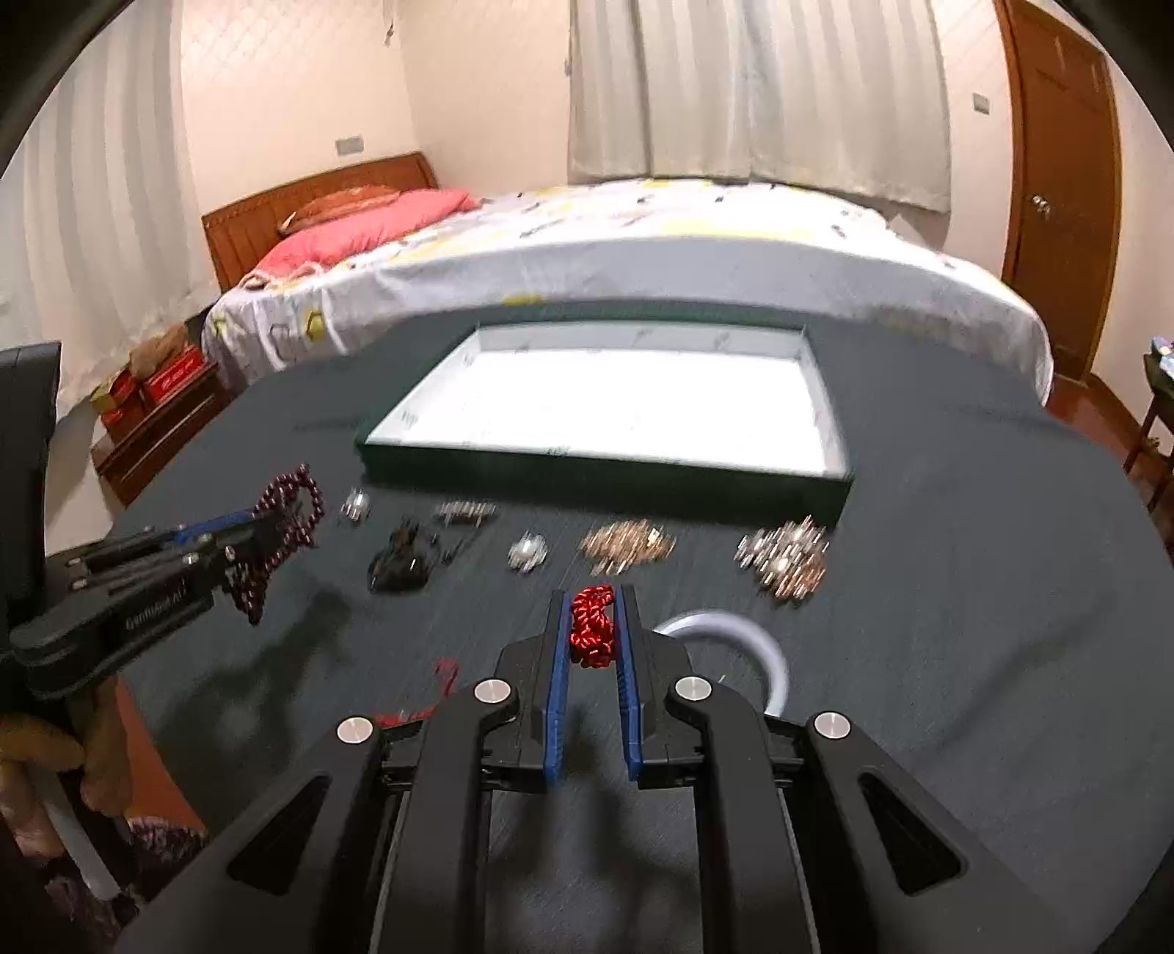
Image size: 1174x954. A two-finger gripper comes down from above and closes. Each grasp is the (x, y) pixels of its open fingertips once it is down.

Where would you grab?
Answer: [[344, 564], [469, 567]]

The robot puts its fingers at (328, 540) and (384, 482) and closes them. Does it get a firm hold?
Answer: No

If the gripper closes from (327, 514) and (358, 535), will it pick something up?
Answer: No

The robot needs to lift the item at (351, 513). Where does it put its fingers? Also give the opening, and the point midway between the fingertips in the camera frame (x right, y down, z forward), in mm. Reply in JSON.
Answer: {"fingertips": [[337, 525], [382, 496]], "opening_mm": 39, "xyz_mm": [-162, 13, 282]}

